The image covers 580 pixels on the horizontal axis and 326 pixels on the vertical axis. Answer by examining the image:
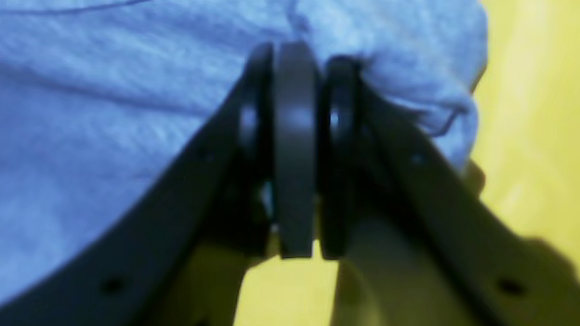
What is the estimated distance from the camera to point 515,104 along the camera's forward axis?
0.19 metres

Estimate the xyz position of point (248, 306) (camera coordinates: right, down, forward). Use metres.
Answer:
(-0.015, 0.053, 0.202)

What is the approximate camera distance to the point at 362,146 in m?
0.09

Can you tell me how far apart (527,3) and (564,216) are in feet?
0.27

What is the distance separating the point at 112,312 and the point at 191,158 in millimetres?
33

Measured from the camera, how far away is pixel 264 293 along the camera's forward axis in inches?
7.94

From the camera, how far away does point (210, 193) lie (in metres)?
0.08

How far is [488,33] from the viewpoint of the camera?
7.36 inches

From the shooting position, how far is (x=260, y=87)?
0.10 meters

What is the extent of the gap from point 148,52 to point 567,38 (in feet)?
0.50

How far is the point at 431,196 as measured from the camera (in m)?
0.07

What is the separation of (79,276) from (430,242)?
44 millimetres

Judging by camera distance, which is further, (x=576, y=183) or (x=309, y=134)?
(x=576, y=183)

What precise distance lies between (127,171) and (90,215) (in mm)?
21

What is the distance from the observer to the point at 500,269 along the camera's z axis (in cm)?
6.2

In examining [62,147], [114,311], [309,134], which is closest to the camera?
[114,311]

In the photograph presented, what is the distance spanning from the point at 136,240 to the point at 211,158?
21 mm

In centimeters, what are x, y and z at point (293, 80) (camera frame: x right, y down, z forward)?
(0.1, -1.6, 9.7)

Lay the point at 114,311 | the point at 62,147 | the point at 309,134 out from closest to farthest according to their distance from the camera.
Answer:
the point at 114,311
the point at 309,134
the point at 62,147

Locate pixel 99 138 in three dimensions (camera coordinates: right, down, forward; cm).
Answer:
(-6.4, -0.9, 17.5)

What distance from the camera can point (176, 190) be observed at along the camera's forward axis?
0.08 m
